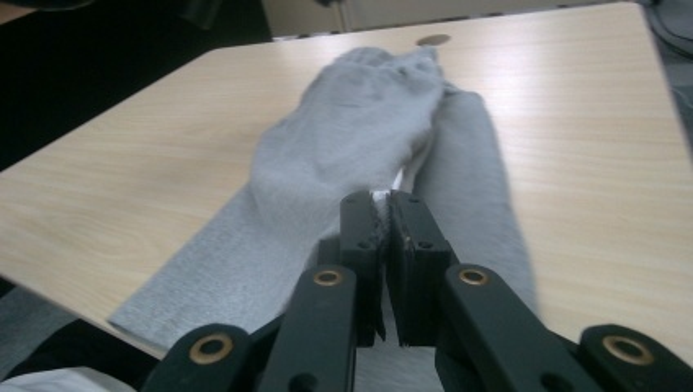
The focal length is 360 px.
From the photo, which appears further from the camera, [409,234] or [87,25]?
[87,25]

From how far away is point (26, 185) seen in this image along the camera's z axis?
45.7 cm

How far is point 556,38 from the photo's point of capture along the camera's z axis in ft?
1.42

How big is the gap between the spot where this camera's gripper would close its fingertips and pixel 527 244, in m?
0.15

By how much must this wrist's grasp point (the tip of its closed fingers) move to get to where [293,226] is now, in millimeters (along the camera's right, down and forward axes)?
(-47, 16, 146)

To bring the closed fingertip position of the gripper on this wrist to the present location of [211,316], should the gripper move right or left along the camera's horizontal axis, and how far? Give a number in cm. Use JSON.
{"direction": "left", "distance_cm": 9.4}

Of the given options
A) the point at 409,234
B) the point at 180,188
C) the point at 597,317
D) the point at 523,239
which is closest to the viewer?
the point at 409,234

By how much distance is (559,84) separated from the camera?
34.9 cm

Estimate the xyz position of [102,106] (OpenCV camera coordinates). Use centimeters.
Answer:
(-75.3, -27.4, 108.9)

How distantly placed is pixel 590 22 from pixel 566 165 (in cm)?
31.2

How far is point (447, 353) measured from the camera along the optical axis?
7.6 centimetres

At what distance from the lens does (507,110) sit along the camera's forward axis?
13.22 inches

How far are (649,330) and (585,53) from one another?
0.33 m

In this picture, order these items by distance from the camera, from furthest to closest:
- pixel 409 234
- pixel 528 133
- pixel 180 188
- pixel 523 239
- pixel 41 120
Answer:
1. pixel 41 120
2. pixel 180 188
3. pixel 528 133
4. pixel 523 239
5. pixel 409 234

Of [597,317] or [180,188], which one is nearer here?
[597,317]

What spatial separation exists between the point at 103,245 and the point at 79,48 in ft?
3.29

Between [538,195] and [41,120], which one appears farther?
[41,120]

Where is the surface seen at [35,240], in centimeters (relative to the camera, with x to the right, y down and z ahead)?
(-31.0, 4.5, 35.2)

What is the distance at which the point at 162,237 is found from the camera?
0.31 m

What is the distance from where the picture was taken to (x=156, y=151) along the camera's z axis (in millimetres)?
448

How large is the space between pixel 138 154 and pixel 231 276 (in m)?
0.29

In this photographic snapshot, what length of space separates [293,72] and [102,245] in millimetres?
358

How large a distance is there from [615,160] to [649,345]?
0.823 feet

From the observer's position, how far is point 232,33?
146.6 cm

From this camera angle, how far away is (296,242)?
0.25 metres

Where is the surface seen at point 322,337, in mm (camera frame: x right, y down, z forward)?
(-4, 22, 55)

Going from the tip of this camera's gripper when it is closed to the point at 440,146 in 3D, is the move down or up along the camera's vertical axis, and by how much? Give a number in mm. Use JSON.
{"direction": "up", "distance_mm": 49}
